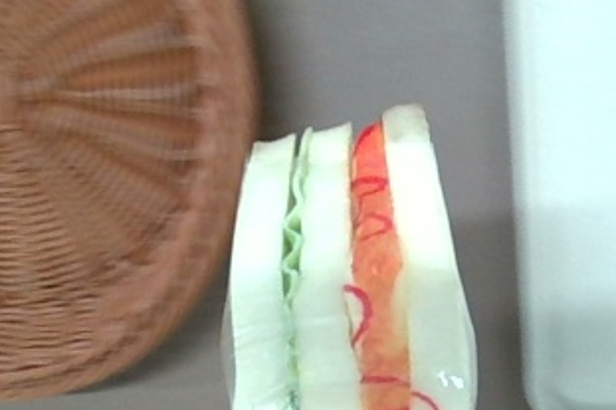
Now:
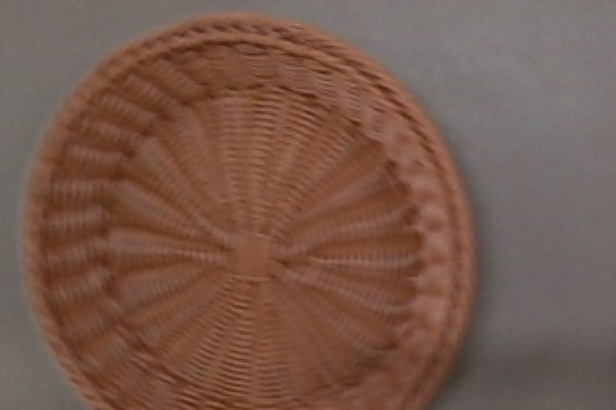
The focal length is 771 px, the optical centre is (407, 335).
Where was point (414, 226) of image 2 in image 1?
[190, 35]
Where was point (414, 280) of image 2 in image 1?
[200, 111]
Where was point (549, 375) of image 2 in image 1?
hidden
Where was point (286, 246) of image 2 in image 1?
[28, 78]
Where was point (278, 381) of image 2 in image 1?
[49, 266]
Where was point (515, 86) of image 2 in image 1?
out of view
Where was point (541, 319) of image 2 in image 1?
hidden
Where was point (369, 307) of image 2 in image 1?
[147, 155]
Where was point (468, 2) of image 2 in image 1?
out of view
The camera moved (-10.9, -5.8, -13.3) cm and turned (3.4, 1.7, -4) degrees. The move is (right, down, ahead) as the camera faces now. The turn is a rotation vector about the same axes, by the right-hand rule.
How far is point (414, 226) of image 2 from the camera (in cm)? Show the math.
Match in image 1: (190, 35)
Lens distortion: small
With the camera's turn undone = (190, 35) rotated by (-3.4, -1.7, 4) degrees = (190, 69)
Shift in x = 190 - 414 = -224 px
Pixels from centre = 190 - 407 = -217 px
Depth = (focal length * move right - pixels from centre * move ahead) / shift = (771 * (-10.9) - (-217) * (-13.3)) / (-224) = (-8403.9 - 2886.1) / (-224) = -11290 / (-224) = 50.4 cm
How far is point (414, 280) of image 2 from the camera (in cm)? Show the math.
Match in image 1: (200, 111)
Lens distortion: small
With the camera's turn undone = (200, 111) rotated by (-3.4, -1.7, 4) degrees = (193, 144)
Shift in x = 193 - 414 = -221 px
Pixels from centre = 193 - 407 = -214 px
Depth = (focal length * move right - pixels from centre * move ahead) / shift = (771 * (-10.9) - (-214) * (-13.3)) / (-221) = (-8403.9 - 2846.2) / (-221) = -11250.1 / (-221) = 50.9 cm
